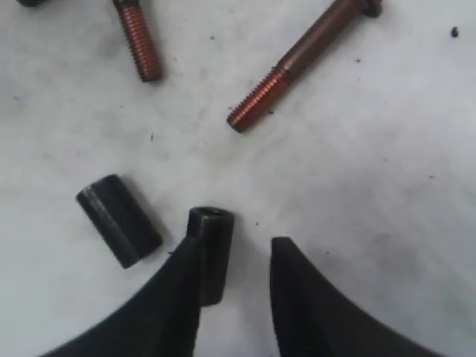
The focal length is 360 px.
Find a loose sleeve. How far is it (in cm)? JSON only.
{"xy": [118, 219], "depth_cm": 13.7}
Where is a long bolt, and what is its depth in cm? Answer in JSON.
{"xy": [298, 62], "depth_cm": 13.5}
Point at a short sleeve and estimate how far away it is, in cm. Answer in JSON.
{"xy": [213, 241], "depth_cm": 13.6}
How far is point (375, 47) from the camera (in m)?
0.140
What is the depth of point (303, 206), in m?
0.146
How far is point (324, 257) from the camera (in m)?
0.146
